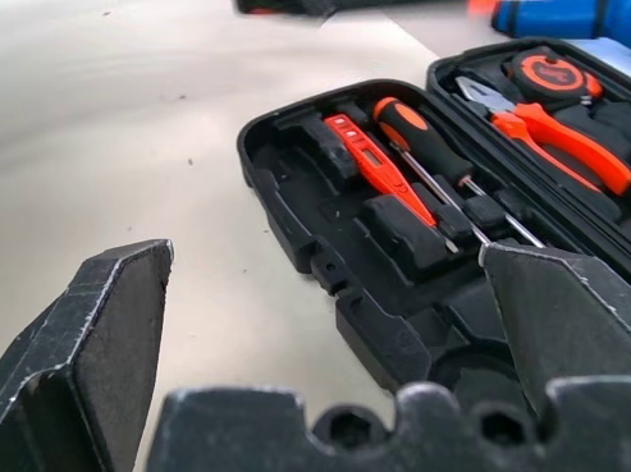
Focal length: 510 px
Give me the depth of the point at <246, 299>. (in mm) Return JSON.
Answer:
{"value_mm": 260}
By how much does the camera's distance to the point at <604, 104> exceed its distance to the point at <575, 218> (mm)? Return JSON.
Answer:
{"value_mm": 97}
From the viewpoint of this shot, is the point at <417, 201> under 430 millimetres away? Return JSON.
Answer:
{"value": true}
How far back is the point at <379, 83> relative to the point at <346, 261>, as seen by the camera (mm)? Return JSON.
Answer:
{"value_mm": 87}
